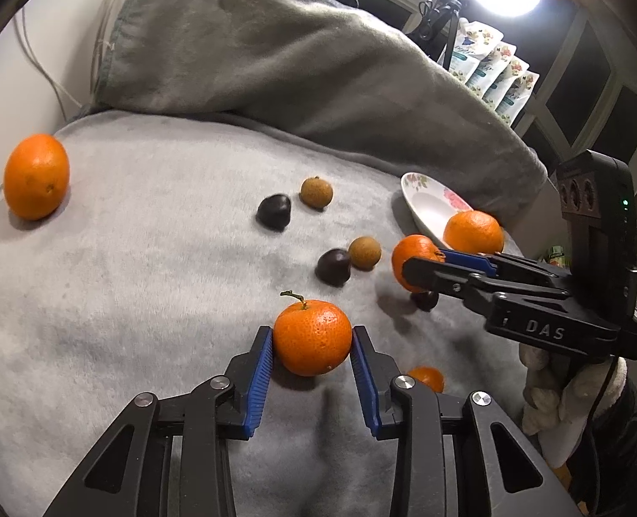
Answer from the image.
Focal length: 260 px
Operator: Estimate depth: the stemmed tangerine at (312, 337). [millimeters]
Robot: 104 mm.
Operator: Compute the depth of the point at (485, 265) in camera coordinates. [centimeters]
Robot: 16.4 cm.
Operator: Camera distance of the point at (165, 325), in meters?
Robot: 0.111 m.
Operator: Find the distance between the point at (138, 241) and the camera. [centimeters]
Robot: 13.5 cm.
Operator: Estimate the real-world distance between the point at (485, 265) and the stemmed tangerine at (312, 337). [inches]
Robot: 5.6 in.
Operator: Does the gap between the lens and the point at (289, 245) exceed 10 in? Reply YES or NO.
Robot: NO.
